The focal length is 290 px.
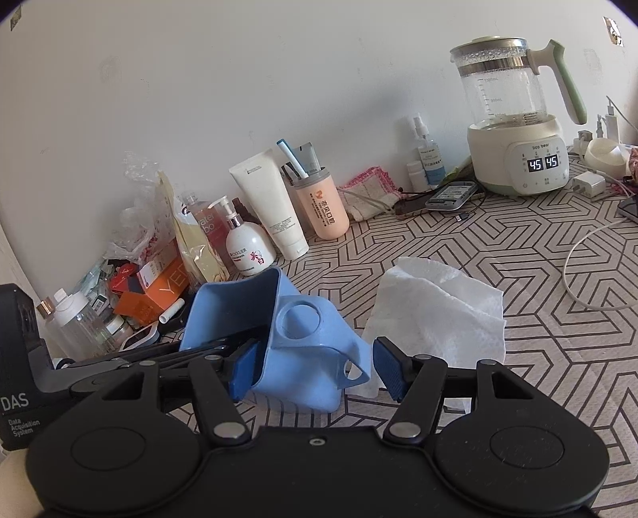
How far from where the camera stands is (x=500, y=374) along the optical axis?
0.078 m

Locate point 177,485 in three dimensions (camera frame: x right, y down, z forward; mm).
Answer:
(-24, 36, 39)

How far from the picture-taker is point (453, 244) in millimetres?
331

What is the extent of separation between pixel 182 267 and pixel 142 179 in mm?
198

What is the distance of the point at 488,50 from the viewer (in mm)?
255

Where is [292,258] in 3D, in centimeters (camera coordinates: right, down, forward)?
(-4.1, -3.3, 49.8)

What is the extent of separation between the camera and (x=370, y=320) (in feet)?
0.930

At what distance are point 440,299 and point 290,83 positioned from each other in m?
0.471

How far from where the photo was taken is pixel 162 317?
45.0 centimetres

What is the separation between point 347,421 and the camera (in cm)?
19.9

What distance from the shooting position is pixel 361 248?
42.5 cm

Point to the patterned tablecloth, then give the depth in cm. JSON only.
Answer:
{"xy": [499, 247], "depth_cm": 28.7}

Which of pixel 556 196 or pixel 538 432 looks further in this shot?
pixel 556 196

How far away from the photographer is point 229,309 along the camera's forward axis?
0.190 meters

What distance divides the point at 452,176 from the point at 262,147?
35.2cm

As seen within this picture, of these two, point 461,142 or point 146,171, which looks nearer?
point 146,171

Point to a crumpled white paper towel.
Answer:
[435, 315]

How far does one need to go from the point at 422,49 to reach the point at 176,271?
25.17 inches

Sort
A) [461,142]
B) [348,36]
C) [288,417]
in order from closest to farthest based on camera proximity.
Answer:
[288,417] → [348,36] → [461,142]
